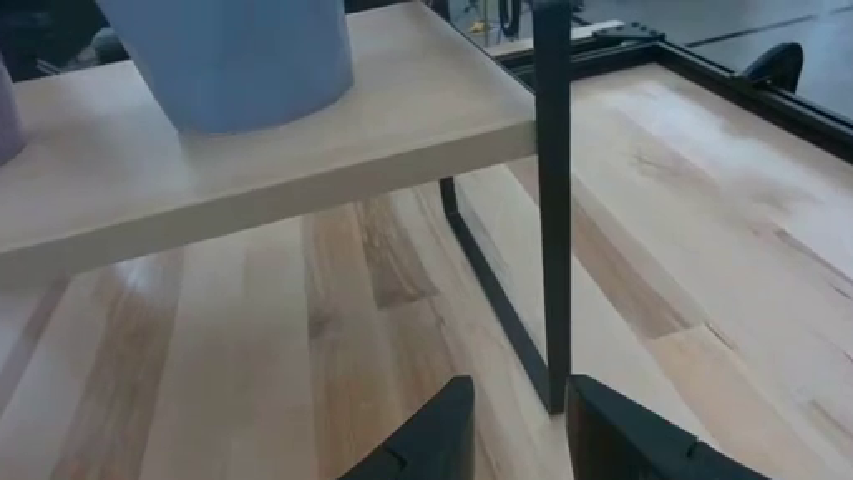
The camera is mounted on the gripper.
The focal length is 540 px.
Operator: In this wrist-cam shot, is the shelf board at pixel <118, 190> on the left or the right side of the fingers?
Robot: Left.
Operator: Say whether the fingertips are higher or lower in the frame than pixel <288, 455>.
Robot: Higher.
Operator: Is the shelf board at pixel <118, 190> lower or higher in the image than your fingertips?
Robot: Higher.
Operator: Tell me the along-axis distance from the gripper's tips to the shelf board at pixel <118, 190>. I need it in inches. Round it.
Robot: 3 in.
